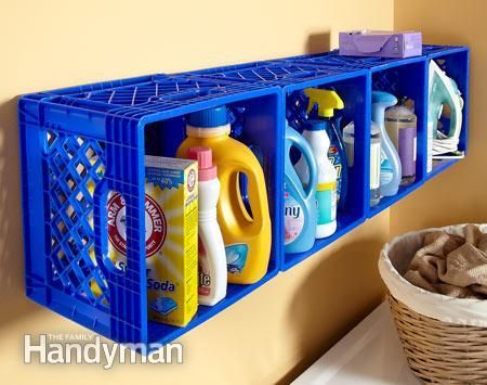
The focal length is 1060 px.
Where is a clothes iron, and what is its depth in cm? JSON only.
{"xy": [434, 114], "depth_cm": 246.7}
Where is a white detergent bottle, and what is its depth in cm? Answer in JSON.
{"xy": [209, 231], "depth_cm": 163.1}
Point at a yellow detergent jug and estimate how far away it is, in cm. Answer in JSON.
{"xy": [231, 202], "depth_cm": 175.3}
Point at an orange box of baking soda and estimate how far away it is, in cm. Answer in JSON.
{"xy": [165, 238], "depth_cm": 156.7}
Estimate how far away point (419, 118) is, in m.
2.301
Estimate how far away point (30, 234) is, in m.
1.650
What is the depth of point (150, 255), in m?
1.582
